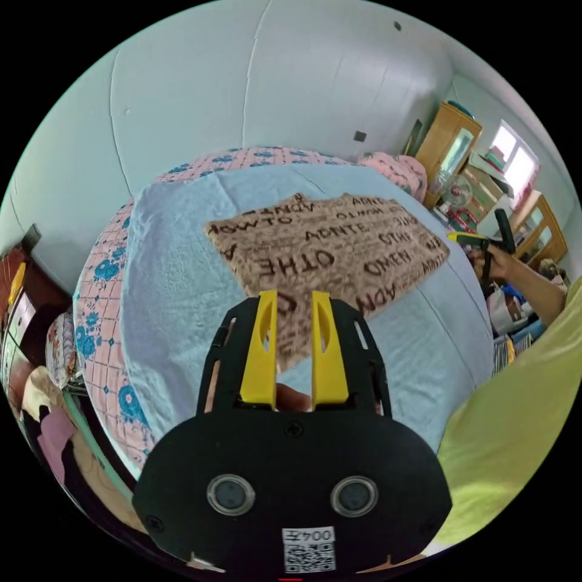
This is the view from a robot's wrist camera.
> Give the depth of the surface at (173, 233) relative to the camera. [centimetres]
I'd say 37 centimetres.
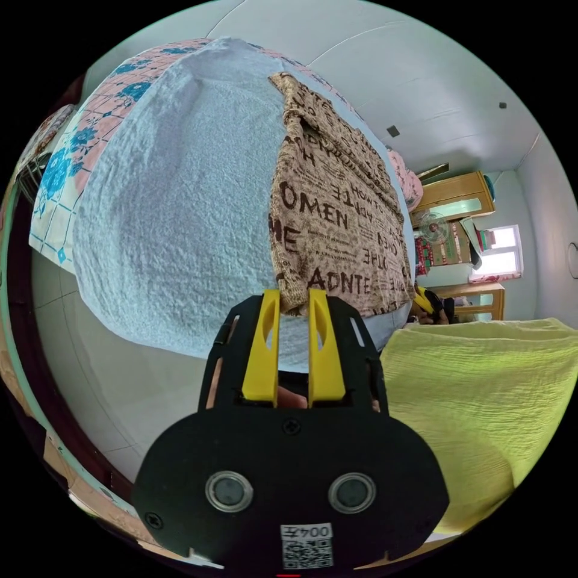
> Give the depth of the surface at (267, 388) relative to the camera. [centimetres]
I'd say 6 centimetres.
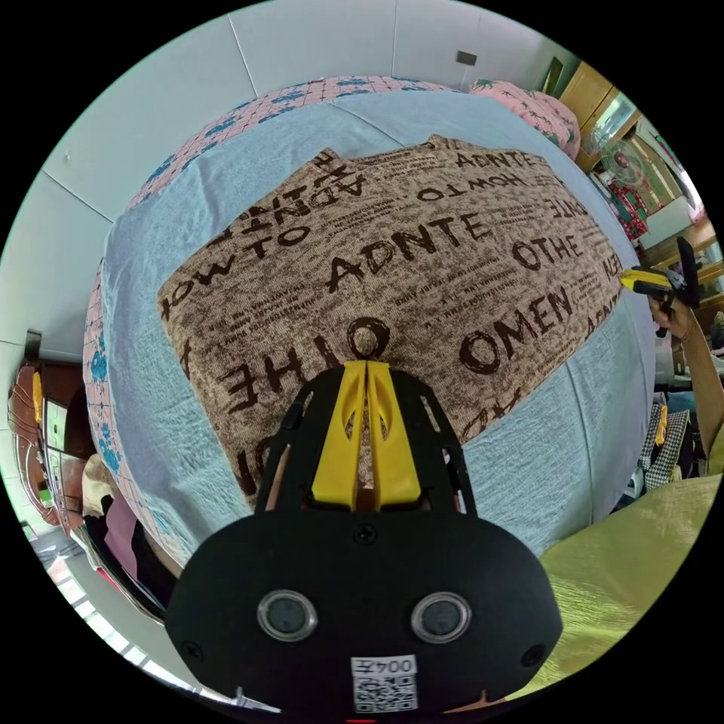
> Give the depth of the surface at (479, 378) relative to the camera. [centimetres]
I'd say 20 centimetres.
